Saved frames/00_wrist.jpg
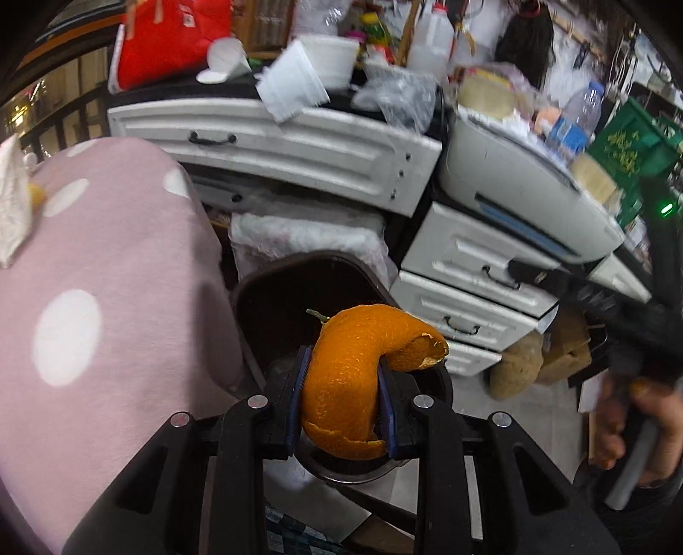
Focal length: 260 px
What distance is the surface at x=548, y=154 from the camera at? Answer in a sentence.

From where the picture was taken, the surface at x=548, y=154 is about 28.7 cm away.

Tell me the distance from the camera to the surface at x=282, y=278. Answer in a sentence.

The depth of the surface at x=282, y=278 is 38.3 cm.

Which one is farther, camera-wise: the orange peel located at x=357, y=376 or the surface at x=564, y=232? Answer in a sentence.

Between the orange peel located at x=357, y=376 and the surface at x=564, y=232, the greater distance from the camera belongs to the surface at x=564, y=232.

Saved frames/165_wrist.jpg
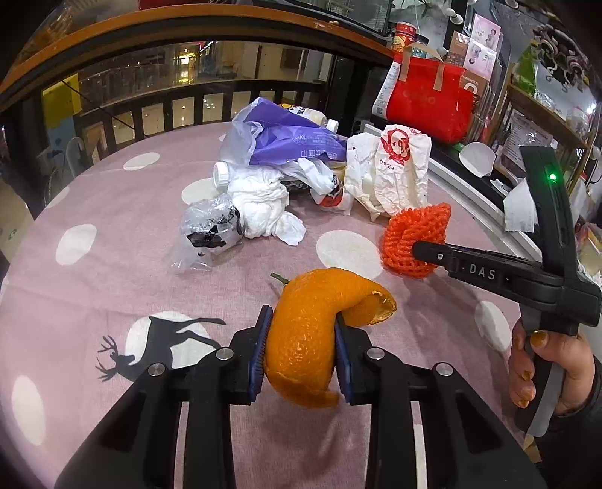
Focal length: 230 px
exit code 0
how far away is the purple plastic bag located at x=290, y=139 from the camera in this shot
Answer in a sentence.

The distance from the camera to the purple plastic bag located at x=290, y=139 is 20.2 cm.

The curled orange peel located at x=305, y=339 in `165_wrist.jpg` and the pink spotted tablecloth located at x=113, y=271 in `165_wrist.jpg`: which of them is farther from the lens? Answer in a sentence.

Ranking the curled orange peel located at x=305, y=339 in `165_wrist.jpg` and the pink spotted tablecloth located at x=113, y=271 in `165_wrist.jpg` by depth, the farther comes out as the pink spotted tablecloth.

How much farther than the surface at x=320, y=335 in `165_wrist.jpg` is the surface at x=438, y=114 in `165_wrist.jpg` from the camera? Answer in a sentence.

Relative to the camera, the surface at x=438, y=114 in `165_wrist.jpg` is deeper than the surface at x=320, y=335 in `165_wrist.jpg` by 40.0 cm.

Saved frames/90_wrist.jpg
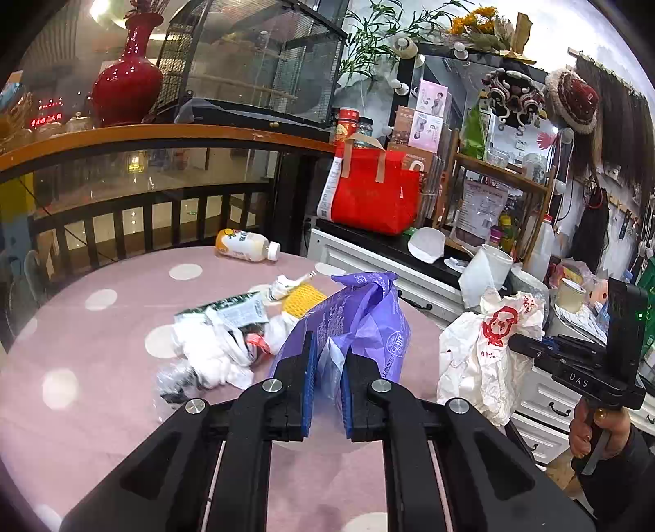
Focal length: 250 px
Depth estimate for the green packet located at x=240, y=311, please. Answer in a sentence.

Measured from the camera, the green packet located at x=240, y=311 is 31.3 cm away.

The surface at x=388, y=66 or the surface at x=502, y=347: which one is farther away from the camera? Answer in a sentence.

Between the surface at x=502, y=347 and the surface at x=388, y=66, the one that lies farther from the camera is the surface at x=388, y=66.

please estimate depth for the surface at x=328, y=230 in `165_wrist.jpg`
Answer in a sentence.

The camera sees the surface at x=328, y=230 in `165_wrist.jpg` at a depth of 25.1 cm.

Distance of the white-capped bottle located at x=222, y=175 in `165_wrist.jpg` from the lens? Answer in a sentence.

The white-capped bottle located at x=222, y=175 in `165_wrist.jpg` lies at roughly 21.5 cm from the camera.

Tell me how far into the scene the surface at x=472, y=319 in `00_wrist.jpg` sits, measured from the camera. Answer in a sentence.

The depth of the surface at x=472, y=319 in `00_wrist.jpg` is 61.3 cm.

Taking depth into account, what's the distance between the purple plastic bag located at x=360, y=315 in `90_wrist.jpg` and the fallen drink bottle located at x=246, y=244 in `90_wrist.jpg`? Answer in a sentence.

A straight line from the purple plastic bag located at x=360, y=315 in `90_wrist.jpg` to the fallen drink bottle located at x=246, y=244 in `90_wrist.jpg` would be 45.5 cm long.

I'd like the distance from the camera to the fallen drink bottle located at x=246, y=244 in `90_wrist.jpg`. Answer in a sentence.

From the lens, the fallen drink bottle located at x=246, y=244 in `90_wrist.jpg` is about 51.7 cm away.

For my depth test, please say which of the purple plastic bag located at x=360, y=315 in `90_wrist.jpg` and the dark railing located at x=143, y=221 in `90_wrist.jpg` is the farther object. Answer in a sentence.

For the purple plastic bag located at x=360, y=315 in `90_wrist.jpg` versus the dark railing located at x=143, y=221 in `90_wrist.jpg`, the deeper object is the dark railing.

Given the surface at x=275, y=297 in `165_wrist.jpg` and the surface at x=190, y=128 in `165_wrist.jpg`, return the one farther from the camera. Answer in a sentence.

Of the surface at x=275, y=297 in `165_wrist.jpg` and the surface at x=190, y=128 in `165_wrist.jpg`, the more remote from the camera is the surface at x=190, y=128 in `165_wrist.jpg`.

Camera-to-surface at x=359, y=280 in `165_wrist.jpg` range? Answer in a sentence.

The estimated depth of the surface at x=359, y=280 in `165_wrist.jpg` from the camera is 12.2 cm.

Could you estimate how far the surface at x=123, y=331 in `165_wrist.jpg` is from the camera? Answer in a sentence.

The camera sees the surface at x=123, y=331 in `165_wrist.jpg` at a depth of 13.3 cm.

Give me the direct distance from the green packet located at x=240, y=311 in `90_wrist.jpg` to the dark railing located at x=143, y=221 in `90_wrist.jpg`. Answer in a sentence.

The segment joining the green packet located at x=240, y=311 in `90_wrist.jpg` and the dark railing located at x=143, y=221 in `90_wrist.jpg` has a length of 91.8 cm.

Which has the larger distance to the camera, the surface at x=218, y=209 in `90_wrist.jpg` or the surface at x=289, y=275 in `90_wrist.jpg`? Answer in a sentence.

Between the surface at x=218, y=209 in `90_wrist.jpg` and the surface at x=289, y=275 in `90_wrist.jpg`, the object deeper in the scene is the surface at x=218, y=209 in `90_wrist.jpg`.

